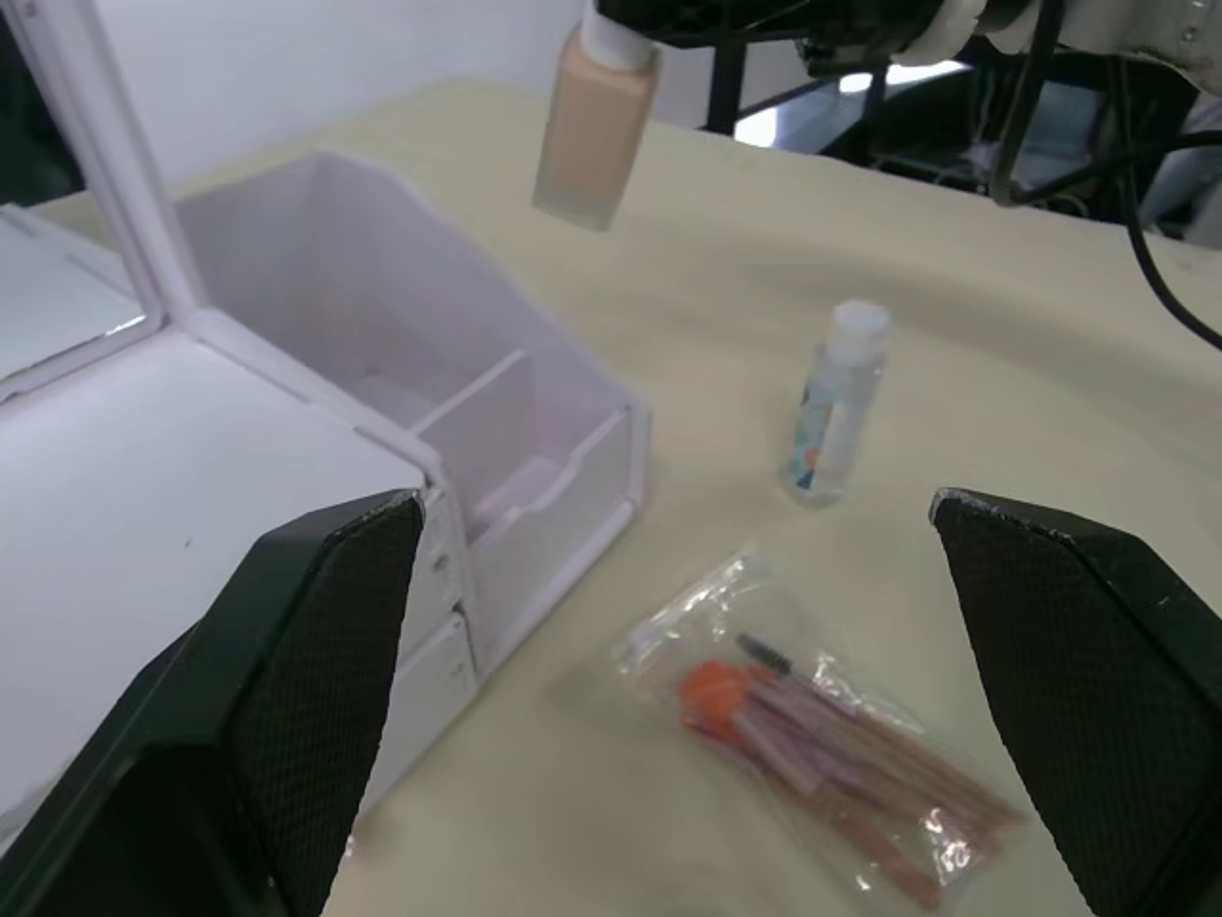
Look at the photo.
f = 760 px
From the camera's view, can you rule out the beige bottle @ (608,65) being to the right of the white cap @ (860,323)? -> yes
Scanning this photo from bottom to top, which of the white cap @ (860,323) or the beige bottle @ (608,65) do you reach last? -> the beige bottle
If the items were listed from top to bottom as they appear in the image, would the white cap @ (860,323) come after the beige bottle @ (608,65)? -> yes
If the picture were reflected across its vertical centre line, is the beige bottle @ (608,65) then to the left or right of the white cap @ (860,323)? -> right
